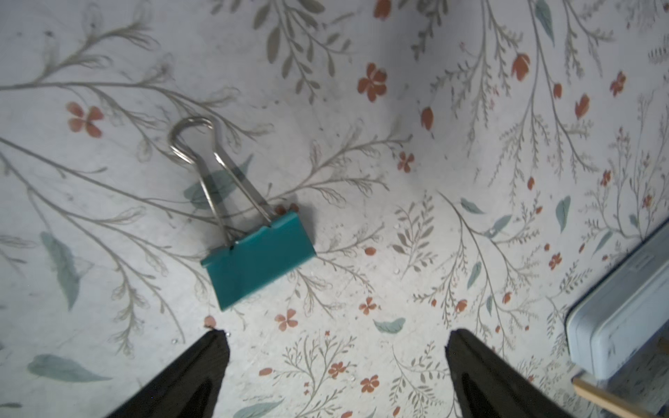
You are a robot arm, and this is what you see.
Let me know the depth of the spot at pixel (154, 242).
109 mm.
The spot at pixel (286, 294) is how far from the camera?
138 mm.
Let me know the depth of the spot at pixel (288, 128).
114 mm.
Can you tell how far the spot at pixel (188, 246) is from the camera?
114 mm.
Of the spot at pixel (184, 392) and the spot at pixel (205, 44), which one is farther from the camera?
The spot at pixel (205, 44).
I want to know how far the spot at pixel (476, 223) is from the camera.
173 mm.
